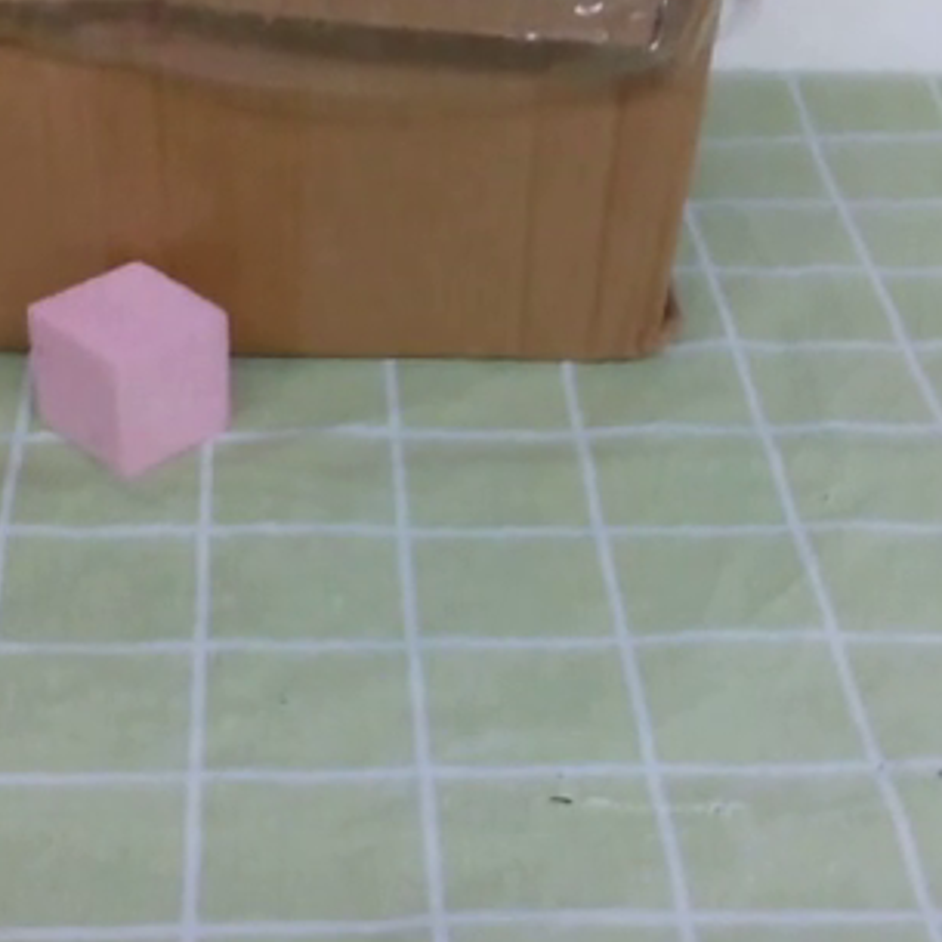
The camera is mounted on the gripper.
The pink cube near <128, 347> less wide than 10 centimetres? Yes.
